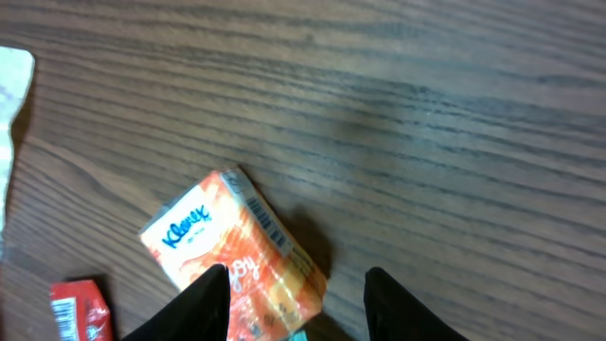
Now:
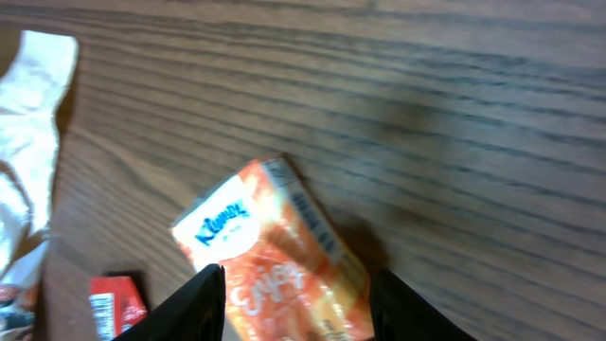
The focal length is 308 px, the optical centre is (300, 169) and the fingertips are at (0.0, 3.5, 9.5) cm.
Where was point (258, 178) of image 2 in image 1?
[217, 187]
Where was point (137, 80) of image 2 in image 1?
[98, 94]
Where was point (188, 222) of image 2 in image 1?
[156, 228]
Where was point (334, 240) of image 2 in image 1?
[285, 236]
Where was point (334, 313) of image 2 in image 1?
[286, 296]
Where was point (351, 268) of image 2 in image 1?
[300, 258]
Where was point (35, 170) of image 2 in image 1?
out of view
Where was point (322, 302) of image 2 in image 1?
[275, 289]
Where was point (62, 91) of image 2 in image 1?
[18, 103]
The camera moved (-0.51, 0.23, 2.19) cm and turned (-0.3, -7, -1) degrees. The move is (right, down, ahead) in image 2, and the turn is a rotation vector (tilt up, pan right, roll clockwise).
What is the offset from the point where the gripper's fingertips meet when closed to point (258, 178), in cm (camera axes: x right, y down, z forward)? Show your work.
In image 1: (217, 187)
Lens distortion: small
With the camera's turn undone = (217, 187) rotated by (0.3, 7, 1) degrees = (256, 184)
Disparity in y = 184 − 178 = 6 px, too small to triangulate
Depth by eye ≈ 11.5 cm
Right of the camera = (x − centre x) × depth ÷ focal length = (258 − 300) × 11.5 ÷ 308 = -1.6 cm
Down from the camera = (y − centre y) × depth ÷ focal length = (178 − 169) × 11.5 ÷ 308 = 0.3 cm
From the fingertips = (right, down, depth) − fingertips = (-1.6, 0.3, 11.5) − (0.0, 3.5, 9.5) = (-1.6, -3.2, 2.0) cm
Between the fingers? no
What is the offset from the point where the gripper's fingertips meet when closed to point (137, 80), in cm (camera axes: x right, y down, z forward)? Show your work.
In image 1: (98, 94)
Lens distortion: small
With the camera's turn undone = (98, 94) rotated by (0.3, 7, 1) degrees = (149, 94)
Disparity in y = 94 − 80 = 14 px
Pixels from centre = 94 − 169 = -75 px
Depth = (focal length × move down − pixels from centre × move ahead) ÷ disparity = (308 × 0.23 − (-75) × 2.19) ÷ 14 = (70.84 − (-164.25)) ÷ 14 = 235.09 ÷ 14 = 16.8 cm
Right of the camera = (x − centre x) × depth ÷ focal length = (137 − 300) × 16.8 ÷ 308 = -8.9 cm
Down from the camera = (y − centre y) × depth ÷ focal length = (80 − 169) × 16.8 ÷ 308 = -4.9 cm
From the fingertips = (right, down, depth) − fingertips = (-8.9, -4.9, 16.8) − (0.0, 3.5, 9.5) = (-8.9, -8.4, 7.3) cm
Between the fingers? no
